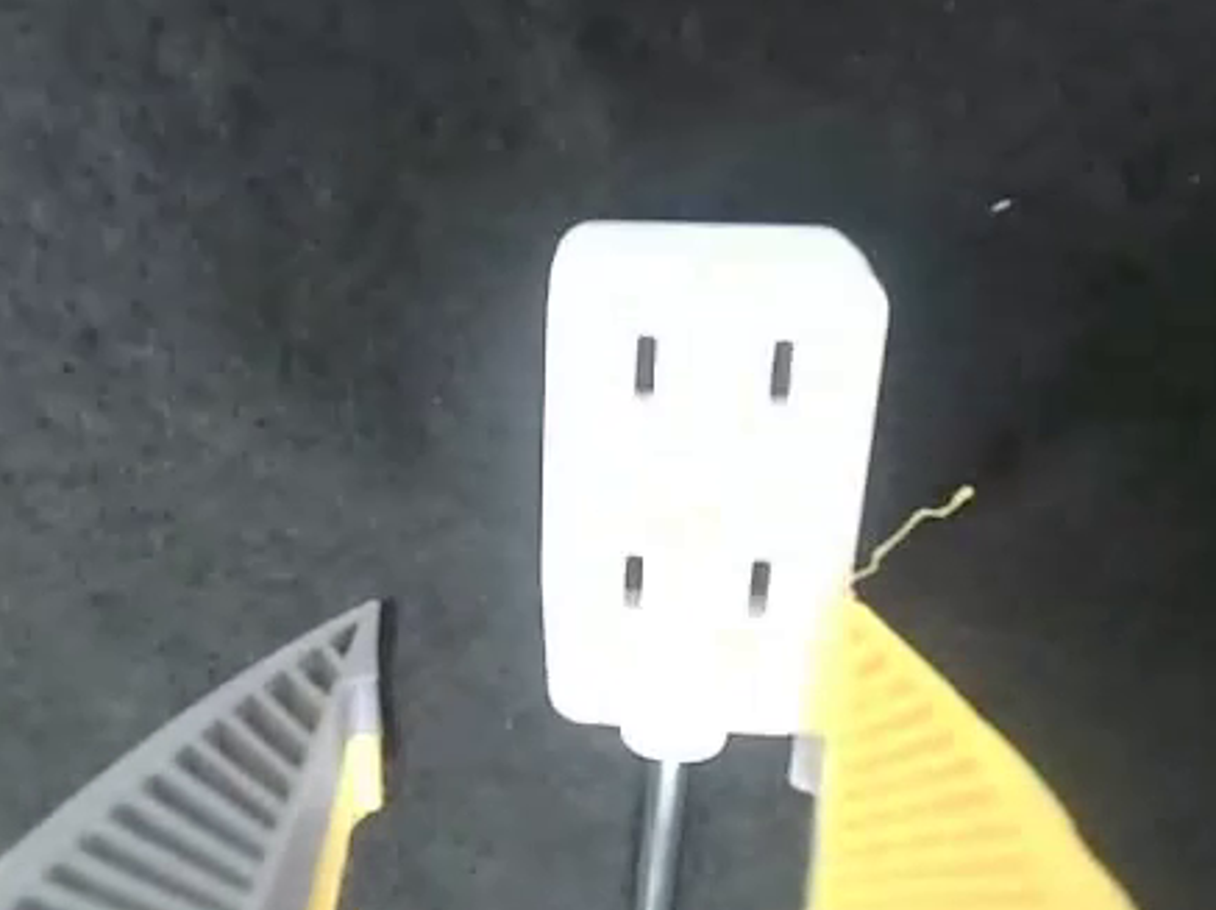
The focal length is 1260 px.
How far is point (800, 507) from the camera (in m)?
0.116
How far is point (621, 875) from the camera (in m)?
0.163
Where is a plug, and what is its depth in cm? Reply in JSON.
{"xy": [713, 349], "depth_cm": 11.1}
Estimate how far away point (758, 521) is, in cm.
11.7
